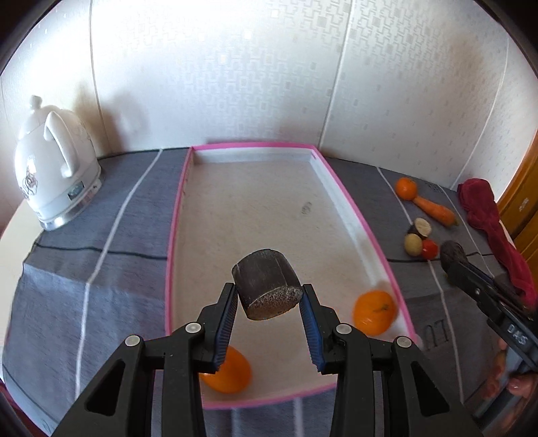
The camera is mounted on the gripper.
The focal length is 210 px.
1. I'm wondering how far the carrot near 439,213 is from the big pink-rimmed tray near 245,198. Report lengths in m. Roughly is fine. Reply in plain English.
The estimated distance from the carrot near 439,213 to the big pink-rimmed tray near 245,198 is 0.32 meters.
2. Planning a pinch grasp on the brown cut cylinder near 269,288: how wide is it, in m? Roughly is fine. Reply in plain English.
Measured across, the brown cut cylinder near 269,288 comes to 0.03 meters.
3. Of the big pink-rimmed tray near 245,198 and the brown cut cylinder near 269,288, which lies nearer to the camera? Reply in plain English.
Of the big pink-rimmed tray near 245,198 and the brown cut cylinder near 269,288, the shallower in depth is the brown cut cylinder.
